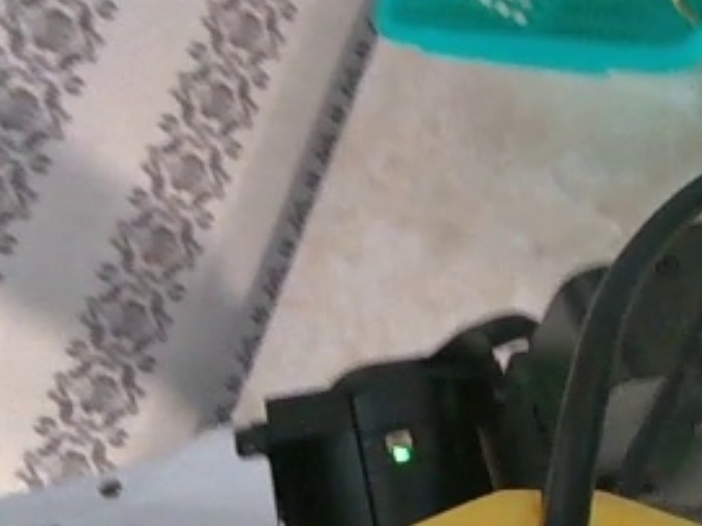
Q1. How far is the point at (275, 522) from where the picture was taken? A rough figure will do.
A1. 29 cm

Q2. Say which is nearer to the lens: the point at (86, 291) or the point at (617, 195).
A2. the point at (617, 195)

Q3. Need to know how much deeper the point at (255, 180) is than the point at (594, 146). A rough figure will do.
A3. 27 cm

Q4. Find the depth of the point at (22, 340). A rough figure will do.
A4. 78 cm

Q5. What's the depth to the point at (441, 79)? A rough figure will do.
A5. 71 cm

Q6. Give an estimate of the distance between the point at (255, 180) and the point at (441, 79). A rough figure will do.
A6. 21 cm

